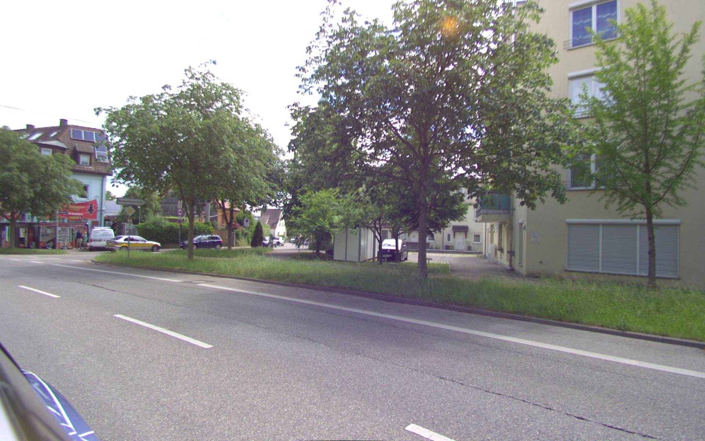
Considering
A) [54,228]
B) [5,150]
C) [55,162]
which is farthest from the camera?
[54,228]

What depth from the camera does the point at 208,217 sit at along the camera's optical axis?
38.7m

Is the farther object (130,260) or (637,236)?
(130,260)

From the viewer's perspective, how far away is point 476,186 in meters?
10.1

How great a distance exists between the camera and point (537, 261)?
15.7m

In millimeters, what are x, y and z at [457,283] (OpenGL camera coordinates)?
(3103, -1748, -10277)

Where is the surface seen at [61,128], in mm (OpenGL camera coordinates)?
(-30603, 9451, -39297)

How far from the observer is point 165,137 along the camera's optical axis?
46.7 ft

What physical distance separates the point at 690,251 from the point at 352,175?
12.2 meters

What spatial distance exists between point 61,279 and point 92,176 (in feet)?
101

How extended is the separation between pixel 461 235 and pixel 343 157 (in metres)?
35.7

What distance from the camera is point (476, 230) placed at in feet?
144

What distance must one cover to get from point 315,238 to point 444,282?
610 inches

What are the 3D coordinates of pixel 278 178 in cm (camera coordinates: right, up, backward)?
(-526, 303, -2814)

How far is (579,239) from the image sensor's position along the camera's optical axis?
14.9 m

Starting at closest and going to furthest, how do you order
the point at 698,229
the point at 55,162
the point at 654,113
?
the point at 654,113, the point at 698,229, the point at 55,162

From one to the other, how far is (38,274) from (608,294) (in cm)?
1740

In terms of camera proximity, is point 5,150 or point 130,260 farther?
point 5,150

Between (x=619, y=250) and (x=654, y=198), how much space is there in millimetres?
4105

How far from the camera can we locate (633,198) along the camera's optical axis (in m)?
12.2

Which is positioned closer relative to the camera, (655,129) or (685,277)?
(655,129)

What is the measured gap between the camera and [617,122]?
12.3 m

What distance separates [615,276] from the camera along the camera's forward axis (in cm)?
1408
